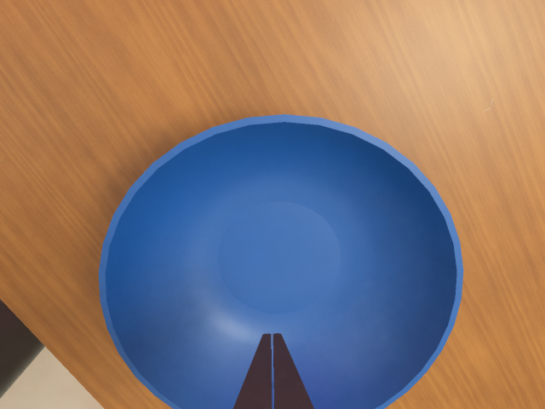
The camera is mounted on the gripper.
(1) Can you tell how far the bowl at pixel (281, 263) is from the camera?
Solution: 21.3 centimeters, roughly.
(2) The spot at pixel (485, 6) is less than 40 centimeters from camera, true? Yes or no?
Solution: yes
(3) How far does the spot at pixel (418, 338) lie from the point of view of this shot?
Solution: Estimated at 19.1 centimeters.
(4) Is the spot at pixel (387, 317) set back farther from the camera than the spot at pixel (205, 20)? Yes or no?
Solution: yes
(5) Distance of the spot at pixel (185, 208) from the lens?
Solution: About 18.9 centimeters.
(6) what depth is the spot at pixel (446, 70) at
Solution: Roughly 18.7 centimeters from the viewpoint.
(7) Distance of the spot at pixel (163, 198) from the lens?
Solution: About 17.6 centimeters from the camera.
